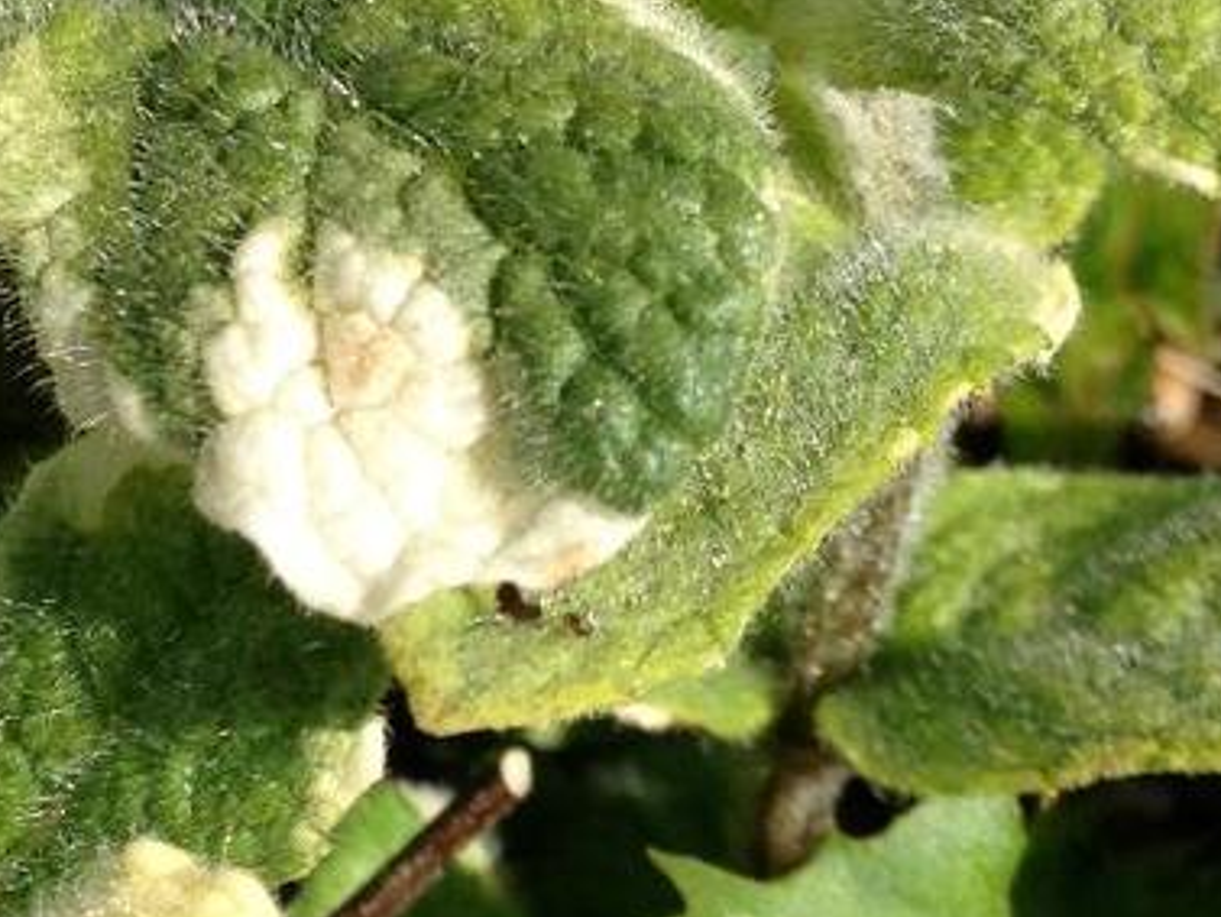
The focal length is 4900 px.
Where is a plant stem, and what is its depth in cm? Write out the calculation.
Pixel: (837, 656)
Edges: (769, 873), (924, 452)
Apparent span = √((924 - 769)² + (873 - 452)²) = 449 px
True span ≈ 2.1 cm
Depth = focal length · true span / apparent span = 4900 · 2.1 / 449 = 22.9 cm
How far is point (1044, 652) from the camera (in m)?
0.223
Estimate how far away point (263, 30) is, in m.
0.199
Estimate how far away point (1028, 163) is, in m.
0.211
